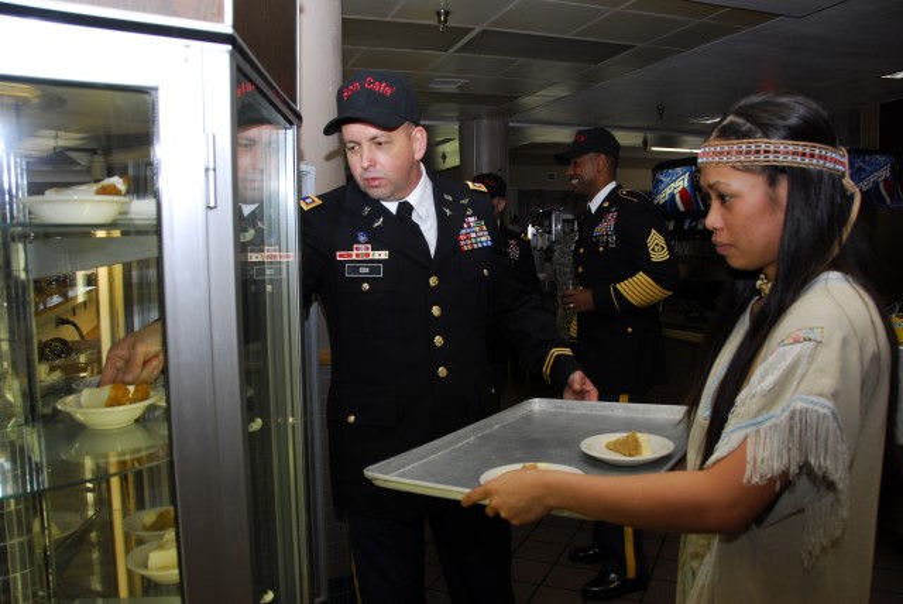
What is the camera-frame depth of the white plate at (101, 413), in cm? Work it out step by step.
Opposite edges: (56, 404), (150, 406)
True size across the view ≈ 15.2 cm
Apparent size = √((150 − 56)² + (406 − 404)²) = 94 px
Focal length ≈ 730 px
Distance = focal length × true size ÷ apparent size = 730 × 15.2 ÷ 94 = 118.0 cm
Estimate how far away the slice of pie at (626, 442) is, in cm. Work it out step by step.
Opposite edges: (606, 449), (644, 435)
True size across the view ≈ 8.1 cm
Apparent size = √((644 − 606)² + (449 − 435)²) = 40 px
Distance = focal length × true size ÷ apparent size = 730 × 8.1 ÷ 40 = 147.8 cm
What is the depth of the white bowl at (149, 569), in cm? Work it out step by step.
Opposite edges: (126, 561), (178, 561)
True size across the view ≈ 9.0 cm
Apparent size = 178 − 126 = 52 px
Distance = focal length × true size ÷ apparent size = 730 × 9.0 ÷ 52 = 126.3 cm
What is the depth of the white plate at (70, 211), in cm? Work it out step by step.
Opposite edges: (26, 208), (126, 208)
True size across the view ≈ 14.4 cm
Apparent size = 126 − 26 = 100 px
Distance = focal length × true size ÷ apparent size = 730 × 14.4 ÷ 100 = 105.1 cm
